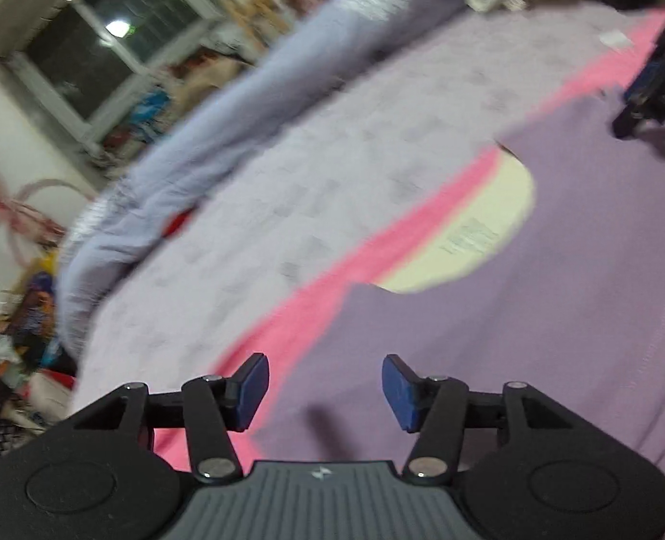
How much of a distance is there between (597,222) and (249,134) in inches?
26.89

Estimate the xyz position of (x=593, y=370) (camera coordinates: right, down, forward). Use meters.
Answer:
(0.103, 0.038, 0.110)

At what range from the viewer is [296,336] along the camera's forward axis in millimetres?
250

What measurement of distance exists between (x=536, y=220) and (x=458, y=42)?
565 mm

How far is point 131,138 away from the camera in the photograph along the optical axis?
2.228 meters

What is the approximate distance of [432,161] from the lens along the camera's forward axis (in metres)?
0.320

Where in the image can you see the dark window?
(96, 57)

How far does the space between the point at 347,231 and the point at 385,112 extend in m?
0.256

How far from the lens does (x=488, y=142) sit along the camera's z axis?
29.1 cm

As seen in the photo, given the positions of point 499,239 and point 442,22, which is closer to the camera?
point 499,239

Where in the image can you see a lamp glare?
(117, 27)

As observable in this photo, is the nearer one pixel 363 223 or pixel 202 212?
pixel 363 223

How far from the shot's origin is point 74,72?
1968mm

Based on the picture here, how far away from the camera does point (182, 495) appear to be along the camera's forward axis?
50mm

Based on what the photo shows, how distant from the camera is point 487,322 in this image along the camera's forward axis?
0.160 m

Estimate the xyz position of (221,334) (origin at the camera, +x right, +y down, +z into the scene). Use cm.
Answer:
(-10.4, 6.0, 32.1)

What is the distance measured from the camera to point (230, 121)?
2.224ft

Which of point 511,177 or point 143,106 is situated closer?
point 511,177

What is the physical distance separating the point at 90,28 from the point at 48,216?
5.307 feet
